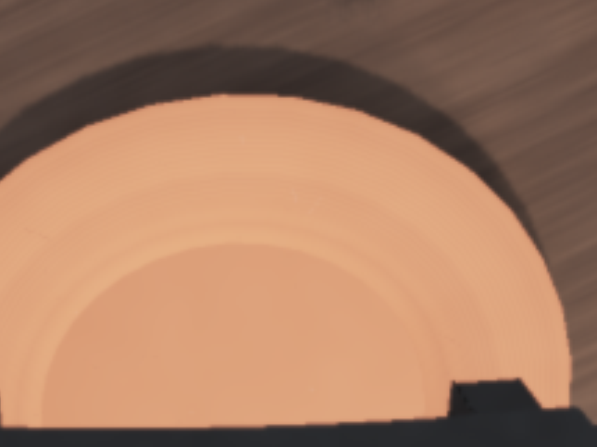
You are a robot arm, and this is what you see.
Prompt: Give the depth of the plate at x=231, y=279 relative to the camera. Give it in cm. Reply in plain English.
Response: The depth at the plate at x=231, y=279 is 26.9 cm.

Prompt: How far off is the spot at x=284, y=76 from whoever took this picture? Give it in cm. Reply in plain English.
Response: Measured from the camera, the spot at x=284, y=76 is 25.6 cm away.

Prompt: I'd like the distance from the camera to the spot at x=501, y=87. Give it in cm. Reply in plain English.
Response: The distance between the lens and the spot at x=501, y=87 is 26.5 cm.

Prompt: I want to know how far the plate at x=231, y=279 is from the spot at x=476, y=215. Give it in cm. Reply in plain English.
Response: Going straight from the plate at x=231, y=279 to the spot at x=476, y=215 covers 7.3 cm.

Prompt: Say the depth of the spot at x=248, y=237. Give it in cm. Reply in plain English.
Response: Seen from the camera, the spot at x=248, y=237 lies at a depth of 26.4 cm.

